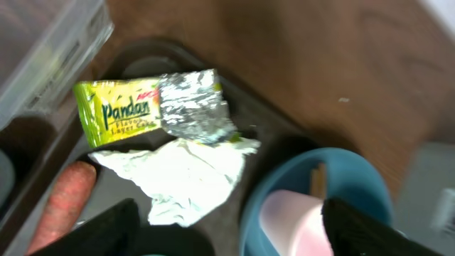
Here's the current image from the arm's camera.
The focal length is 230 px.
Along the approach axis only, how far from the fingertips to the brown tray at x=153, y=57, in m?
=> about 0.164 m
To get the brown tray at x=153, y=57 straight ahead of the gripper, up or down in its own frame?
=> up
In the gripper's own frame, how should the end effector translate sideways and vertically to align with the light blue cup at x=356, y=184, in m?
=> right 0.163 m; down 0.121 m
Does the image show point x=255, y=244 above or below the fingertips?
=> below
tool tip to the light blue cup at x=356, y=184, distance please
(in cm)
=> about 25.9 cm
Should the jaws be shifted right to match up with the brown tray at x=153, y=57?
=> nope
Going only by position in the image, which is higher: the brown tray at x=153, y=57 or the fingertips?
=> the brown tray at x=153, y=57
